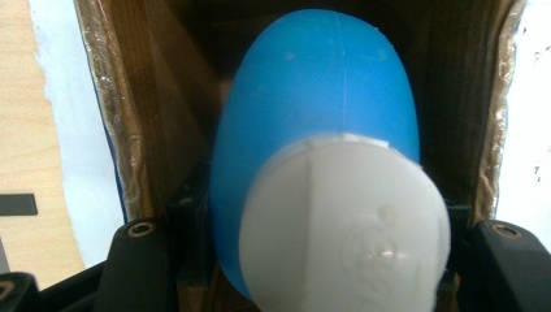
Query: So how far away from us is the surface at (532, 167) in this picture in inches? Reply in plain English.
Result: The camera is separated from the surface at (532, 167) by 9.9 inches.
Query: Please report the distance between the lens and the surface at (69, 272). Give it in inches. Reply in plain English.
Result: In camera coordinates, the surface at (69, 272) has a depth of 10.6 inches.
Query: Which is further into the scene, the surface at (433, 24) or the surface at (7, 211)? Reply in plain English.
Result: For the surface at (433, 24) versus the surface at (7, 211), the deeper object is the surface at (7, 211).
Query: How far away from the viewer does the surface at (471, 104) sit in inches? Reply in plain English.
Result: The distance from the camera to the surface at (471, 104) is 3.0 inches.
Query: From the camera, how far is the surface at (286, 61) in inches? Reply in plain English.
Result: The distance from the camera to the surface at (286, 61) comes out to 2.9 inches.
